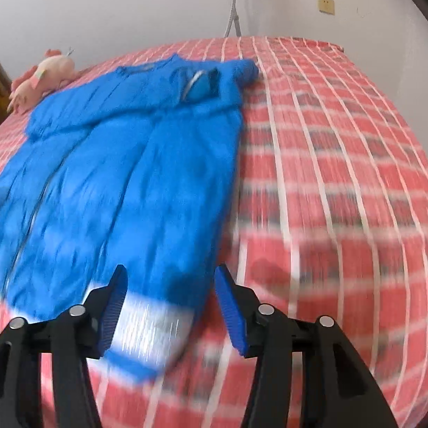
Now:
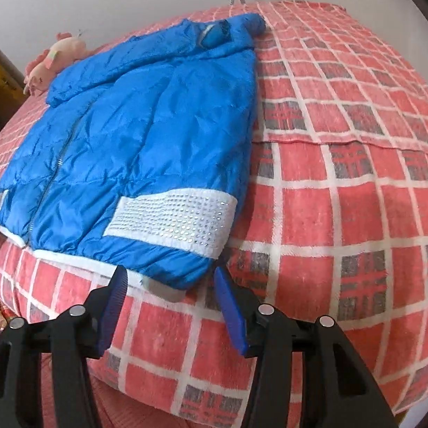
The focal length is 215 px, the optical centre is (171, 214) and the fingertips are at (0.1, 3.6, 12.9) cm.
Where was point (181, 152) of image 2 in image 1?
[146, 258]
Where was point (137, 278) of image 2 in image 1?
[106, 363]
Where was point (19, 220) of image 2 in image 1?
out of view
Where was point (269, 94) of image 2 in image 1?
[249, 173]
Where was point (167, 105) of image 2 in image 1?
[139, 185]
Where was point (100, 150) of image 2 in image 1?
[69, 225]
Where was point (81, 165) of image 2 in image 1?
[52, 237]
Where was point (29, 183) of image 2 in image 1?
[3, 238]
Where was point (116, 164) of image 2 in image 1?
[84, 249]
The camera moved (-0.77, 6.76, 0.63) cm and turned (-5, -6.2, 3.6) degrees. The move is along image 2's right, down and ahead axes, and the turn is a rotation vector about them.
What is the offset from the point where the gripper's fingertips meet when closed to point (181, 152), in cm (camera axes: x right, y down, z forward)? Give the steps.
Same point in image 1: (146, 258)
Lens distortion: small
Without the rotation = (146, 258) rotated by (5, 6.2, -3.6) degrees = (172, 239)
Shift in y = 239 - 152 = 87 px
Pixels from centre = 239 - 214 = 25 px
Depth = (focal length · move down - pixels from centre · move ahead) / shift = (215 · 6.76 - 25 · 0.63) / 87 = (1453.4 - 15.75) / 87 = 1437.65 / 87 = 16.5 cm
Right of the camera = (x - centre x) · depth / focal length = (181 - 171) · 16.5 / 215 = 0.8 cm
Down from the camera = (y - centre y) · depth / focal length = (152 - 214) · 16.5 / 215 = -4.8 cm
Offset = (right, down, depth) - fingertips = (0.8, -4.8, 16.5) - (0.1, 3.6, 12.9) = (0.7, -8.4, 3.6) cm
Between the fingers? no
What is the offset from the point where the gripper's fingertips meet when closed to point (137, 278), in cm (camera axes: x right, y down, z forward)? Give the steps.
Same point in image 1: (106, 363)
Lens distortion: too large to triangulate
Depth ≈ 13.7 cm
Right of the camera ≈ -2.2 cm
Down from the camera ≈ 4.3 cm
Offset = (right, down, depth) - fingertips = (-2.2, 4.3, 13.7) - (0.1, 3.6, 12.9) = (-2.3, 0.7, 0.8) cm
Between the fingers? maybe
